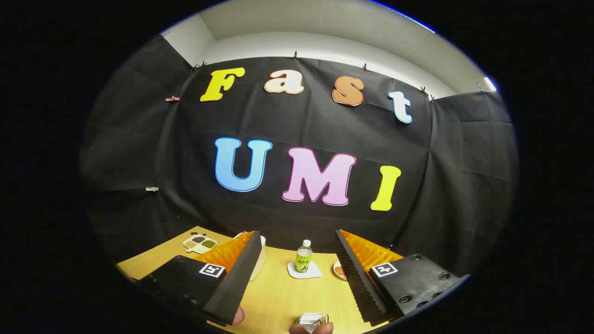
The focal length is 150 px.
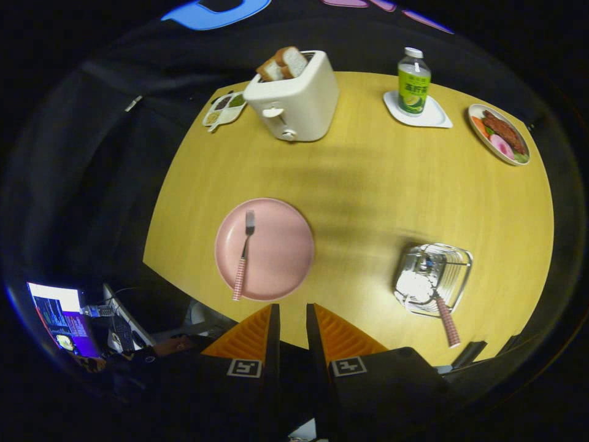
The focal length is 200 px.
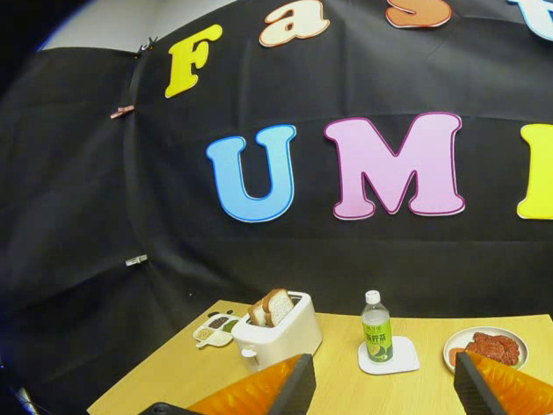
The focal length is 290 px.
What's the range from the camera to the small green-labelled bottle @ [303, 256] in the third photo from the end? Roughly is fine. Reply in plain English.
20in.
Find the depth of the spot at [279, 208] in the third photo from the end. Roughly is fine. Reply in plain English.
31in from the camera.
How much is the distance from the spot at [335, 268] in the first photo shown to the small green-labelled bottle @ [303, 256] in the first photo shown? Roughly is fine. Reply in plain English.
It comes to 8in.
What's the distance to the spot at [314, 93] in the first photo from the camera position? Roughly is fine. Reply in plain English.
Roughly 29in.
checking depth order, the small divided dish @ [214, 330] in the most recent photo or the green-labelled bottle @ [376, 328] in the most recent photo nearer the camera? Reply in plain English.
I'd say the green-labelled bottle.
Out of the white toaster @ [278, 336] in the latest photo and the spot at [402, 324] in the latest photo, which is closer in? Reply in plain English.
It's the white toaster @ [278, 336] in the latest photo.
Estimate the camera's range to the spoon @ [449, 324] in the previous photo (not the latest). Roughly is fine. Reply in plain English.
Estimated at 6in.
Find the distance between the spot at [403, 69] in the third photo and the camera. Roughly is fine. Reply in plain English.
I'd say 25in.
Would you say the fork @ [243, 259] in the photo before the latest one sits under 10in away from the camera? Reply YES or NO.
NO.
